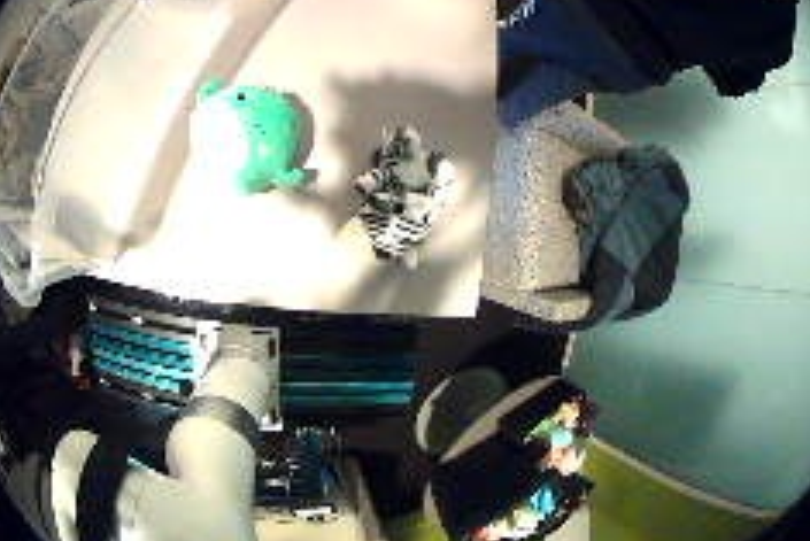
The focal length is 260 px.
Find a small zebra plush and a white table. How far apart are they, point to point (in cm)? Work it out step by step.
Small zebra plush: pixel (405, 194), depth ≈ 31.4 cm
White table: pixel (377, 15), depth ≈ 34.8 cm
Difference across the image ≈ 33.6 cm
Depth difference = 34.8 - 31.4 = 3.4 cm
Distance = sqrt(difference across the image^2 + depth difference^2) = sqrt(33.6^2 + 3.4^2) = 33.8 cm
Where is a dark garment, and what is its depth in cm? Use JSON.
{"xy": [635, 222], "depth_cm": 89.9}
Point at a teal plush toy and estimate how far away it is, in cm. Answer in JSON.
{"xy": [263, 132], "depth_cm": 23.3}
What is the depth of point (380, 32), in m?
0.353
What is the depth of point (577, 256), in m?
1.015
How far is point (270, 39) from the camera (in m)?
0.290
